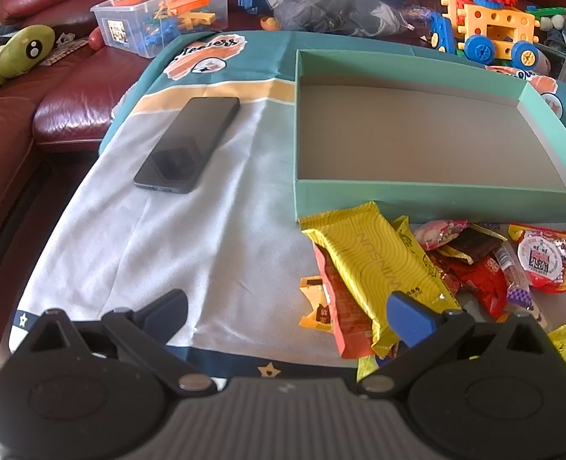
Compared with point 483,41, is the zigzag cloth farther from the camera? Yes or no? I can't see the zigzag cloth here.
Point to the black phone, then give the depth in centimetres. 188,145, 34.8cm
Which of these two is further from the camera: point 87,78, point 307,169? Reply in plain English. That would be point 87,78.
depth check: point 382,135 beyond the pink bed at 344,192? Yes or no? I can't spot any pink bed.
